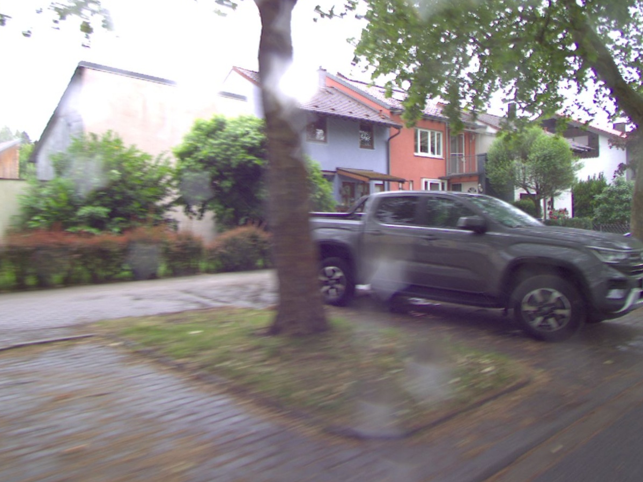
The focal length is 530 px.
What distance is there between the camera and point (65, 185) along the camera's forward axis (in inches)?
634

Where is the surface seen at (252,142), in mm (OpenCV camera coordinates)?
(-2010, -2747, 15205)

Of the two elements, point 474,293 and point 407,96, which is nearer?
point 474,293

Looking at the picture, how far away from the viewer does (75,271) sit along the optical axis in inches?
401

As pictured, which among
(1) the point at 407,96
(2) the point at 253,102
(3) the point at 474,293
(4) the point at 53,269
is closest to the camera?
(3) the point at 474,293

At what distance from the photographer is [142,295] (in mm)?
8733

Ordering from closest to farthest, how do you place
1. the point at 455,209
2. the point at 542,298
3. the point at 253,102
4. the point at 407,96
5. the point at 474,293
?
the point at 542,298, the point at 474,293, the point at 455,209, the point at 407,96, the point at 253,102

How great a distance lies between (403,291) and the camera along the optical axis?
7894mm

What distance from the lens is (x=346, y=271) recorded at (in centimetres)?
861

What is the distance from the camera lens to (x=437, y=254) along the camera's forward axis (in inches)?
298

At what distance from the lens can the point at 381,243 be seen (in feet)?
26.7

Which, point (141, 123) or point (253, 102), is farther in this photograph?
point (253, 102)

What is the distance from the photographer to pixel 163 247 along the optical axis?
11.1 meters

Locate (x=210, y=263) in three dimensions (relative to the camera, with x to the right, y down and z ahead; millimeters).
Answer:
(-2661, 515, 12603)

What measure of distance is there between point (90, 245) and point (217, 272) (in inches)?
118

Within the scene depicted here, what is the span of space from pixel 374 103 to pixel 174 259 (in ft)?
62.8

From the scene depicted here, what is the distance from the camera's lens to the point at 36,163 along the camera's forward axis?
1923 cm

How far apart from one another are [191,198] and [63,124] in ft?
18.9

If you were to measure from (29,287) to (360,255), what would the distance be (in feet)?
20.1

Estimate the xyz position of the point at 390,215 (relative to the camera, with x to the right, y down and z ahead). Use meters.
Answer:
(1.02, -0.38, 8.12)

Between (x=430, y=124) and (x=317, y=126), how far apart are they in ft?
27.6

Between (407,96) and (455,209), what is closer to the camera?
(455,209)

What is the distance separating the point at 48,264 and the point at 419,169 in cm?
2263
